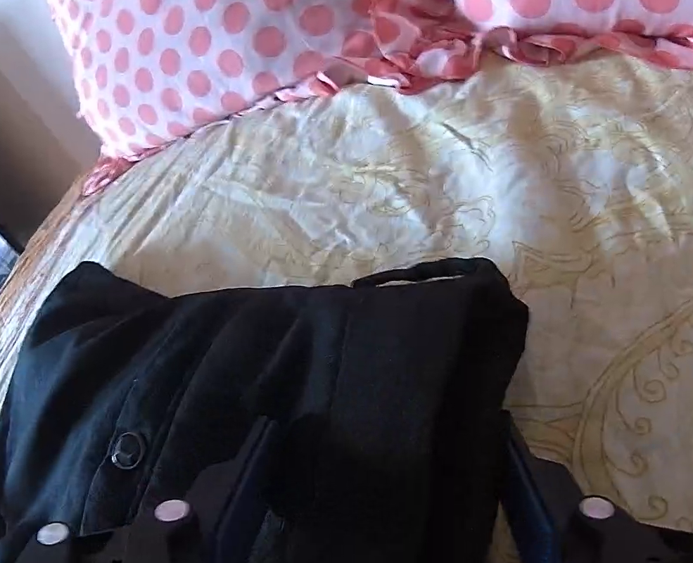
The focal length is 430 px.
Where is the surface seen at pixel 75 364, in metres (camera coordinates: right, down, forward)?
(-0.129, 0.036, 0.174)

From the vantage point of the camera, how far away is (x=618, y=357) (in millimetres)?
113

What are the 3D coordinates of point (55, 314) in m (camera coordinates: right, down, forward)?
(-0.180, 0.016, 0.224)

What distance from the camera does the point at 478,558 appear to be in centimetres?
8.2

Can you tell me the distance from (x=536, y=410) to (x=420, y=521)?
5.3 cm

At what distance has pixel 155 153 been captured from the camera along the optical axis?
0.46 metres

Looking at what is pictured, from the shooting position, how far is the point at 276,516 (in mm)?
97

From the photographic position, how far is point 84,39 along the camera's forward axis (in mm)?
381

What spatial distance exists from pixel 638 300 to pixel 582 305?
0.02 meters

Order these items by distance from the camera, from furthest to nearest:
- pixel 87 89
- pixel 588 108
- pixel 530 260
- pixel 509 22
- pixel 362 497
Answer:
pixel 87 89 → pixel 509 22 → pixel 588 108 → pixel 530 260 → pixel 362 497

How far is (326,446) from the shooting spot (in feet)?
0.34

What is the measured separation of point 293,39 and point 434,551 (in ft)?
1.17

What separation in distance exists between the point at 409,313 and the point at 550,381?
0.05 metres

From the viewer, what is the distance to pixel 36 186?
2.775 ft

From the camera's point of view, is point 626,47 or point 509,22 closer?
point 626,47

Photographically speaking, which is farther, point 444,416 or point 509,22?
point 509,22

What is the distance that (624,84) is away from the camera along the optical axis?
0.19 metres

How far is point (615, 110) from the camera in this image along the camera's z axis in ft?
0.60

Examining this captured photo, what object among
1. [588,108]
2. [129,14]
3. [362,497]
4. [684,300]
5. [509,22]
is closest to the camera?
[362,497]

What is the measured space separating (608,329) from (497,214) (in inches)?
2.76

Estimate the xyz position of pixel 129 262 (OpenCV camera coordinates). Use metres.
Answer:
(-0.166, -0.017, 0.303)

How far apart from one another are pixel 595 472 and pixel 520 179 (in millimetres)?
128

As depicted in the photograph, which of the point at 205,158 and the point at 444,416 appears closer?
the point at 444,416
